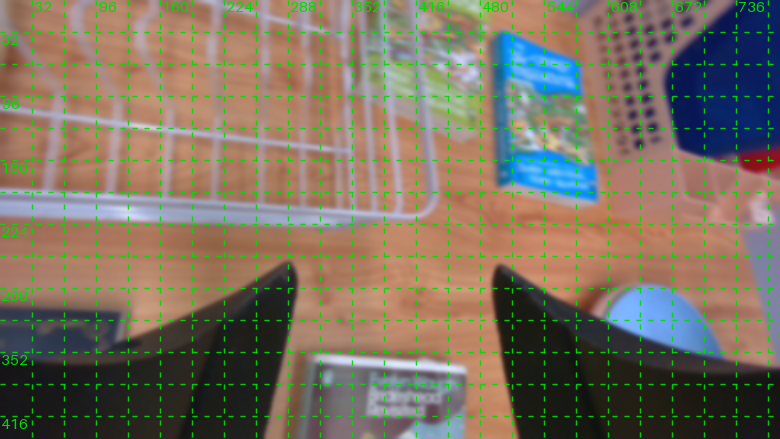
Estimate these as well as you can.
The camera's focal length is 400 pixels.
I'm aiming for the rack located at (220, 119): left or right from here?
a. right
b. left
b
